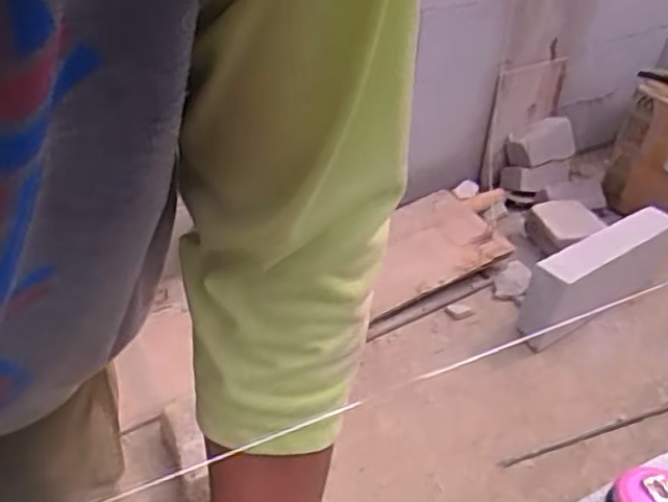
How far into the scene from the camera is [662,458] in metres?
0.654

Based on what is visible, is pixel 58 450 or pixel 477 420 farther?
pixel 477 420

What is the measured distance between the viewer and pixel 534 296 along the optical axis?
206.4 centimetres

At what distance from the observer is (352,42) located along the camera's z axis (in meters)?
0.300

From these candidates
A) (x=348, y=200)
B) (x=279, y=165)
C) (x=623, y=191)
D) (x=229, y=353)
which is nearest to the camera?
(x=279, y=165)

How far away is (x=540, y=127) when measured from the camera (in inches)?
111.40

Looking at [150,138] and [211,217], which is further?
[211,217]

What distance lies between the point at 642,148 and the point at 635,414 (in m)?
1.051

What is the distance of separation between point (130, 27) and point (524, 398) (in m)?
1.746

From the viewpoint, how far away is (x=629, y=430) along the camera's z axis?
6.100 feet

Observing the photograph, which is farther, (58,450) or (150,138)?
(58,450)

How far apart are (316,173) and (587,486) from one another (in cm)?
167.9

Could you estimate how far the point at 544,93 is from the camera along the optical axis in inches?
106.05

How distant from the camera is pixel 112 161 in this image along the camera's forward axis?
0.926ft

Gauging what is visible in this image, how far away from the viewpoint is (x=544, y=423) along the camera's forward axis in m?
1.787

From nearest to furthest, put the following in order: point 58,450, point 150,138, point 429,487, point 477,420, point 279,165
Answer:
point 150,138 < point 279,165 < point 58,450 < point 429,487 < point 477,420

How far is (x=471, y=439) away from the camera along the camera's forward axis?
1.757 meters

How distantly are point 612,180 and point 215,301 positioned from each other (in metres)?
2.509

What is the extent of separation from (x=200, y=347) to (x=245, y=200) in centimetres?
12.3

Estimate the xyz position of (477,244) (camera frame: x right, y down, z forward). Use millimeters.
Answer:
(434, -16, 2305)

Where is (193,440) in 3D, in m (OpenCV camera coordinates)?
(-0.294, 0.397, 1.554)

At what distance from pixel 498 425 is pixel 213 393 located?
147.0 cm

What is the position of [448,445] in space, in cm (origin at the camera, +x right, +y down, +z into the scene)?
(26.5, 45.1, 173.8)
